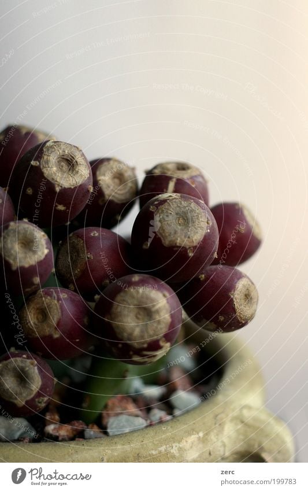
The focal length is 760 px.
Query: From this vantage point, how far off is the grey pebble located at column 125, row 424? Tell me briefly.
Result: 233 mm, roughly.
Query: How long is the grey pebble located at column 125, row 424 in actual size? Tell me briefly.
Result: Maybe 12 mm.
